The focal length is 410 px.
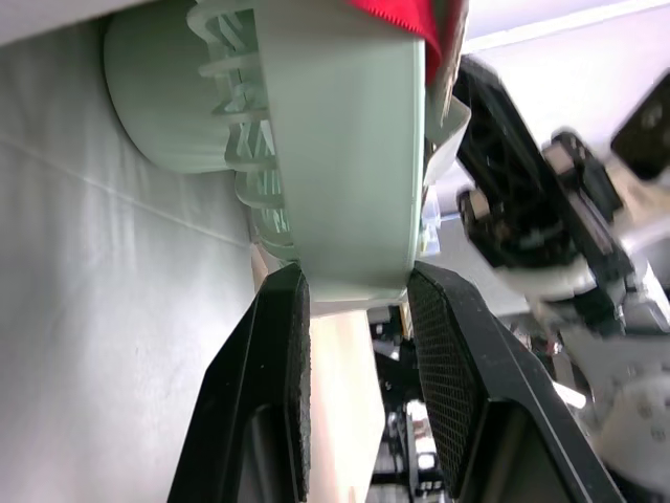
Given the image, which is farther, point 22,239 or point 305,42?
point 22,239

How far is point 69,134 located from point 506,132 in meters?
0.129

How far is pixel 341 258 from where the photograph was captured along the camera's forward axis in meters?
0.086

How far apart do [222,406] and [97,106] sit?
9.6 centimetres

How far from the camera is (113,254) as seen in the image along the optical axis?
110 mm

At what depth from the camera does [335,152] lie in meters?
0.071

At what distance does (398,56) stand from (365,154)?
0.016 metres

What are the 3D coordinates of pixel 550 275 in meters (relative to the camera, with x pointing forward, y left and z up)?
(0.153, -0.080, -0.008)

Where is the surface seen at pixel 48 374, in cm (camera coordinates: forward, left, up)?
(8.7, 6.2, -2.6)

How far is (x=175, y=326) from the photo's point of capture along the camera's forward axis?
130 mm

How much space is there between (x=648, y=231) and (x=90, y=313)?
17.6 cm

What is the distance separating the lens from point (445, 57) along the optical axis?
70 millimetres

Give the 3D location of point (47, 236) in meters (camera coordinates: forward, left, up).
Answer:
(0.092, 0.065, 0.004)

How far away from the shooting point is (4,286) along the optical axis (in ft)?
0.266

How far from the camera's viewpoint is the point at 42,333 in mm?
87

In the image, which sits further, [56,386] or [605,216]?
[605,216]

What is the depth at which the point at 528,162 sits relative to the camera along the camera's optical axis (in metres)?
0.141

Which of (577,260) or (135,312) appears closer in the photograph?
(135,312)

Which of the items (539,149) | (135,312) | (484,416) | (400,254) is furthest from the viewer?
(539,149)

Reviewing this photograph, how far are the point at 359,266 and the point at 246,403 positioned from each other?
39 millimetres

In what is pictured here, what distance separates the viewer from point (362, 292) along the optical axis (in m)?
0.093

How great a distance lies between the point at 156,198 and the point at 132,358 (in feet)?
0.166

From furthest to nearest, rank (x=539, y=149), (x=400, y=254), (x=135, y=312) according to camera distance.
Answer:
(x=539, y=149) → (x=135, y=312) → (x=400, y=254)
